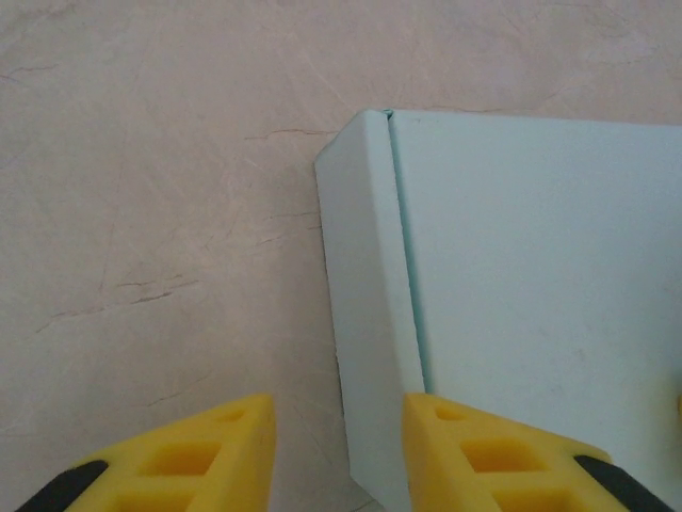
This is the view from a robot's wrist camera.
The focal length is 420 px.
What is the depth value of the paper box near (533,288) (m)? 0.110m
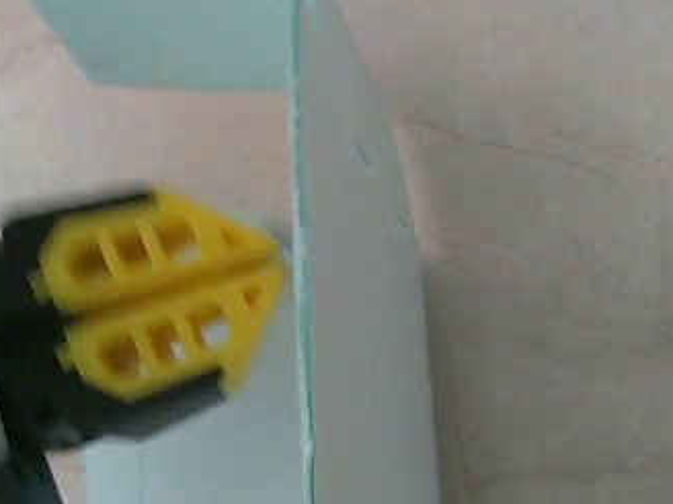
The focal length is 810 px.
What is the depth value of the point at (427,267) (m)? 0.248m
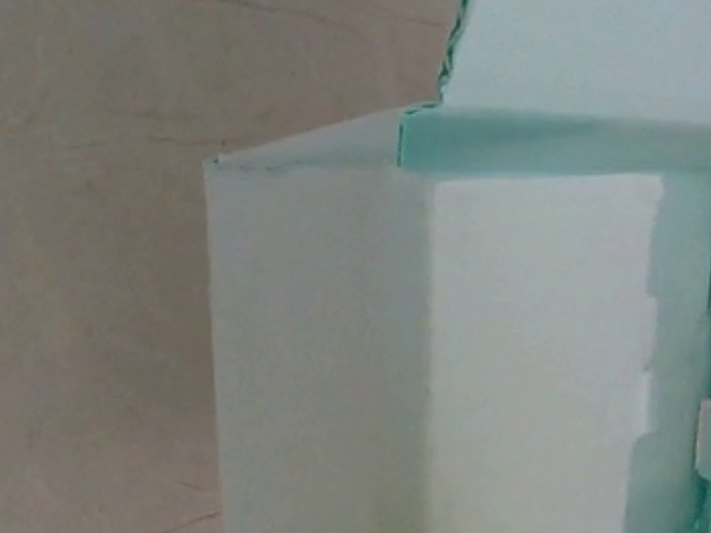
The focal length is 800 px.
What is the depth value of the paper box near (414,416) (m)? 0.087m
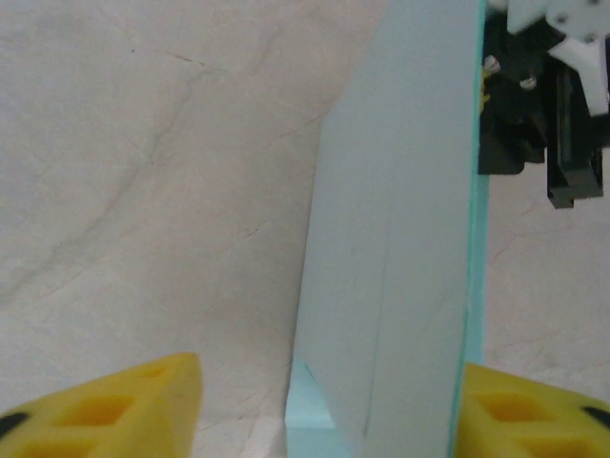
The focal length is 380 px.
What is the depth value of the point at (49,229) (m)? 0.201m
